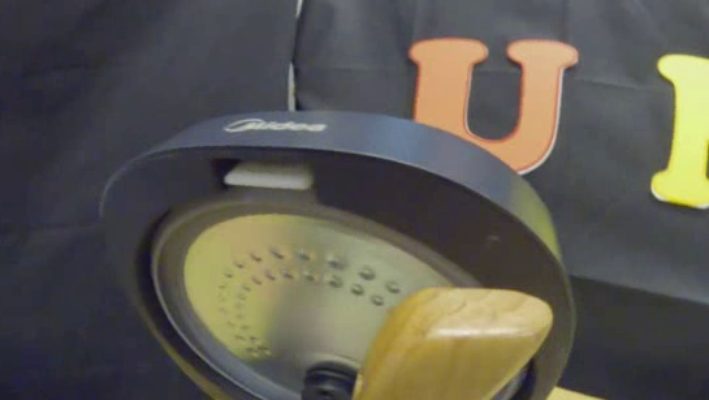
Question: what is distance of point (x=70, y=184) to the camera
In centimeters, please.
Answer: Point (x=70, y=184) lies at roughly 66.8 cm from the camera.

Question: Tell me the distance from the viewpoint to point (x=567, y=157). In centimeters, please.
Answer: The camera is separated from point (x=567, y=157) by 64.1 cm.

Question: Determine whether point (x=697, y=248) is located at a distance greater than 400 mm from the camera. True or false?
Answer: true

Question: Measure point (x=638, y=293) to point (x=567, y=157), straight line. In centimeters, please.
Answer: Point (x=638, y=293) and point (x=567, y=157) are 28.8 cm apart.

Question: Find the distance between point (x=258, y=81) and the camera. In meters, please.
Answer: Point (x=258, y=81) is at a depth of 0.792 m.

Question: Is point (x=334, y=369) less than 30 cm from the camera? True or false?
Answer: true

